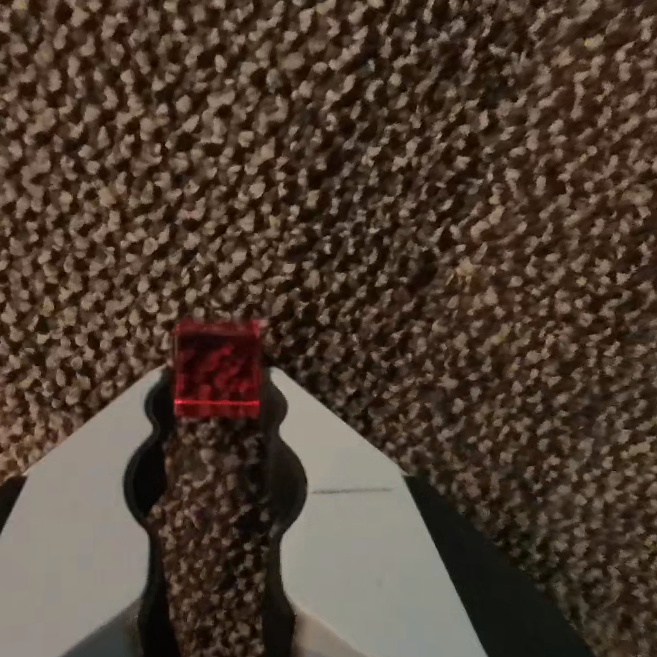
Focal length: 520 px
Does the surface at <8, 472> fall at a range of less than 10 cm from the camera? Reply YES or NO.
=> NO
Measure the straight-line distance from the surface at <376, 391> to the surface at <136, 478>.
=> approximately 10.0 cm
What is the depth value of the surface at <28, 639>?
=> approximately 5.4 cm
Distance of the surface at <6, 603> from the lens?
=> approximately 5.8 cm
